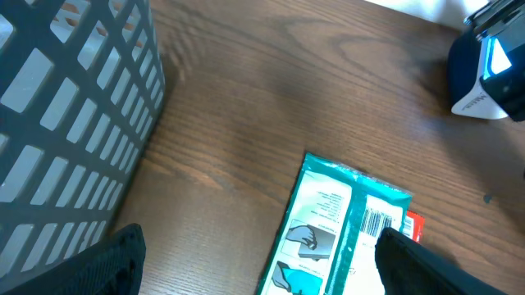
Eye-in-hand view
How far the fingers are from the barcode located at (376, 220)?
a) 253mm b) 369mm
a)
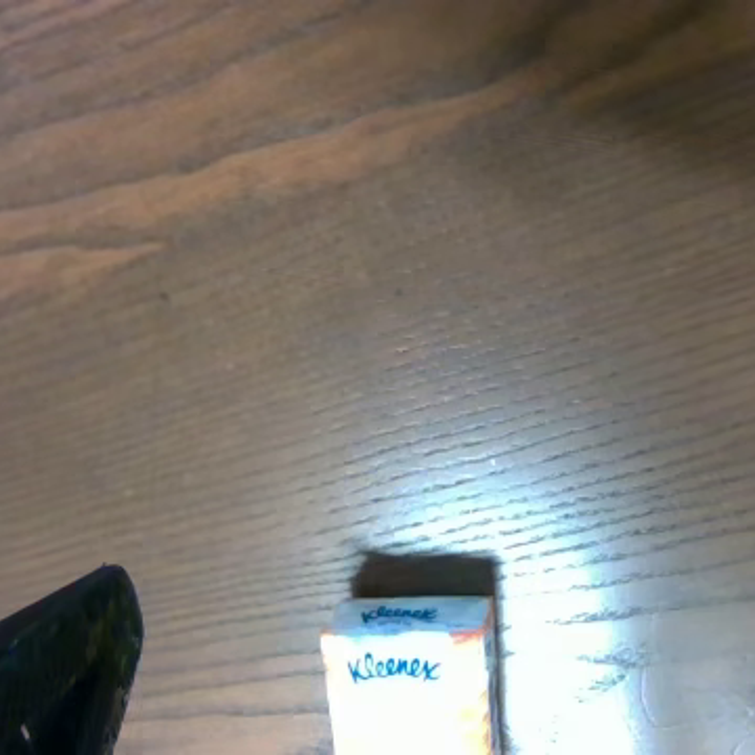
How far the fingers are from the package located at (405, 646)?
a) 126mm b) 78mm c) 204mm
a)
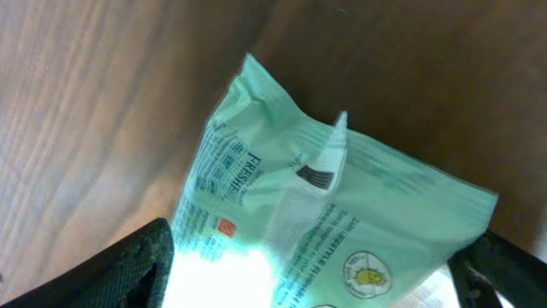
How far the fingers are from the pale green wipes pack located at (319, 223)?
11mm
